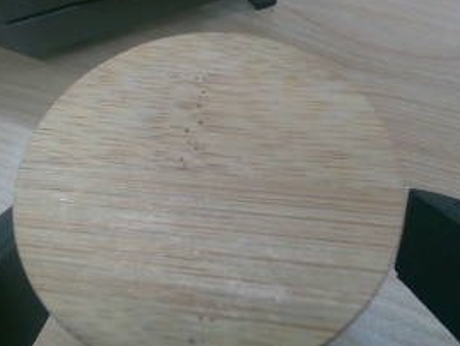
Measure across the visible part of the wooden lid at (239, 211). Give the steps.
Real size ~ 5.8 cm
Edges: (21, 171), (395, 241)
Size in pixels = sqrt((395 - 21)**2 + (241 - 171)**2) = 380 px
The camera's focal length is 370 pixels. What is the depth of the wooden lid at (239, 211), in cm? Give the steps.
Distance from the camera = focal length * real size / size in pixels = 370 * 5.8 / 380 = 5.6 cm
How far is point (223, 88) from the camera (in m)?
0.070
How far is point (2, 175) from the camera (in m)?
0.162
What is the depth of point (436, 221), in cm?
7.7
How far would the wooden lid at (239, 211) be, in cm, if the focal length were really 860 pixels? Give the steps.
Distance from the camera = focal length * real size / size in pixels = 860 * 5.8 / 380 = 13.1 cm
